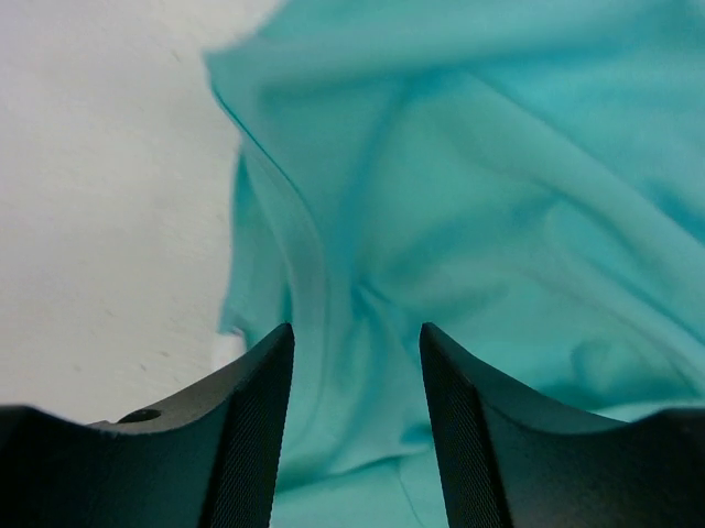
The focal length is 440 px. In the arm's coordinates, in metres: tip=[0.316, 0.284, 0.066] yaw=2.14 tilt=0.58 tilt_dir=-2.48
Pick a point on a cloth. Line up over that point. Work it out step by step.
Cloth: pixel (478, 167)
Where the gripper would land: (365, 274)
Offset right in the image: about 0.049 m
Offset up in the image: about 0.048 m
Image right, in the arm's axes = (cos(yaw), sin(yaw)) = (cos(2.14), sin(2.14)) = (-0.539, 0.842)
Image up, in the arm's axes = (-sin(yaw), cos(yaw)) = (-0.842, -0.539)
Move = offset right * image right + offset up * image up = 0.049 * (-0.539, 0.842) + 0.048 * (-0.842, -0.539) = (-0.067, 0.015) m
New position = tip + move = (0.316, 0.284) + (-0.067, 0.015) = (0.249, 0.299) m
Length of the move = sqrt((-0.067)^2 + 0.015^2) = 0.069 m
Lined up before the move (within 0.02 m)? 0.069 >= 0.02, so no
